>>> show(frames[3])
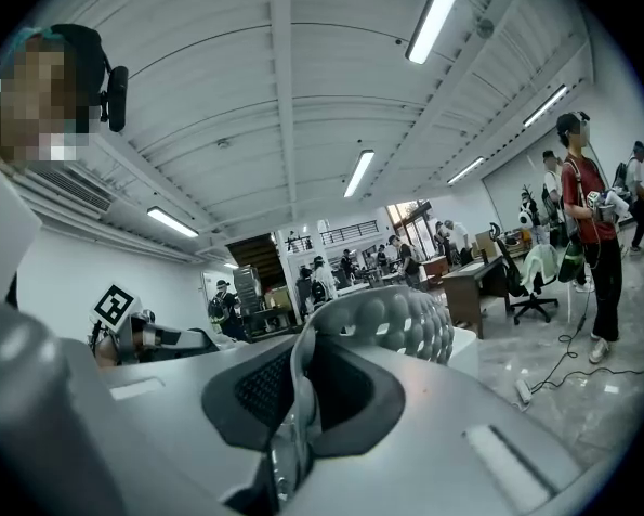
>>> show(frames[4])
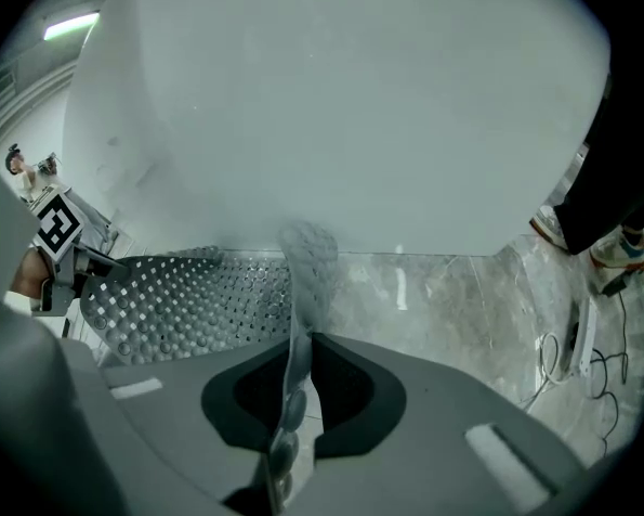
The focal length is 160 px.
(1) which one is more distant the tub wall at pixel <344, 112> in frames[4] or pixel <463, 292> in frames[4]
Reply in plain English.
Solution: I think pixel <463, 292> in frames[4].
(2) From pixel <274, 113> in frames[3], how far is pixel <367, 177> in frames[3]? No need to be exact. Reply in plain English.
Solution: The distance is about 2.0 meters.
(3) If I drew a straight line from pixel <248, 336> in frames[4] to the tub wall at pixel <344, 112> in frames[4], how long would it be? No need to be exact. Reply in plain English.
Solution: The distance is about 0.4 meters.
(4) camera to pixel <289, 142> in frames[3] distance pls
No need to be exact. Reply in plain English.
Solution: I'd estimate 1.5 meters.
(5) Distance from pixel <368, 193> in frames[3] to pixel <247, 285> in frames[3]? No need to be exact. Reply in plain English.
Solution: Somewhere around 3.2 meters.
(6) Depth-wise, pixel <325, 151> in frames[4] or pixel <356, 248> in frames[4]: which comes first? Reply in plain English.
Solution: Pixel <325, 151> in frames[4] is in front.
